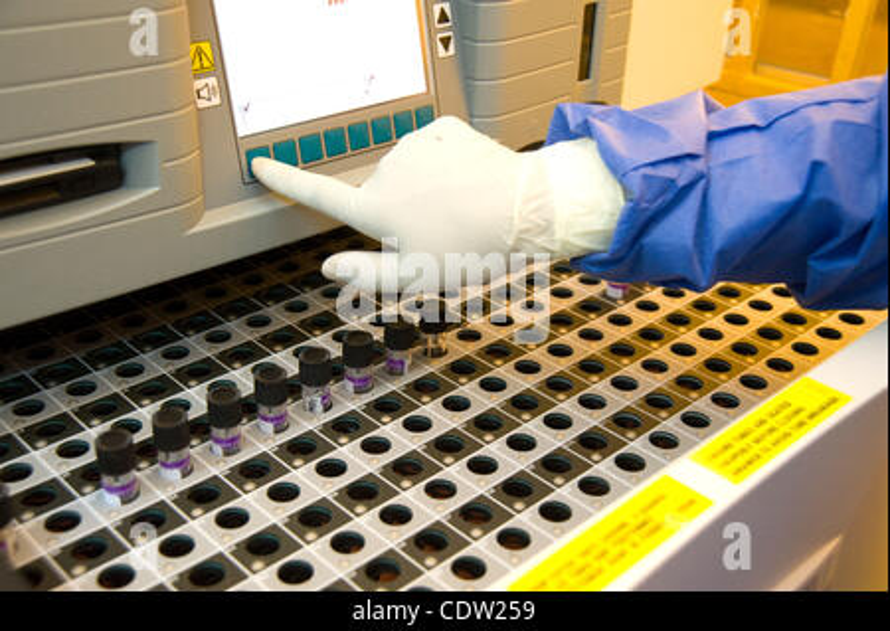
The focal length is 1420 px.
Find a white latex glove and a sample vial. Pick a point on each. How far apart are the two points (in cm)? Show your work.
White latex glove: pixel (461, 204), depth ≈ 81.0 cm
Sample vial: pixel (117, 467), depth ≈ 75.3 cm
Offset across the image ≈ 23.3 cm
Depth offset = 81.0 − 75.3 = 5.7 cm
Straight-line distance = √(offset across the image² + depth offset²) = √(23.3² + 5.7²) = 24.0 cm
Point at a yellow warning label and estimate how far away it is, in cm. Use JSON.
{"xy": [618, 540], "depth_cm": 73.0}
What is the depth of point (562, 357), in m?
0.912
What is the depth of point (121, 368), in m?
0.878
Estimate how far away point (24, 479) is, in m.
0.779
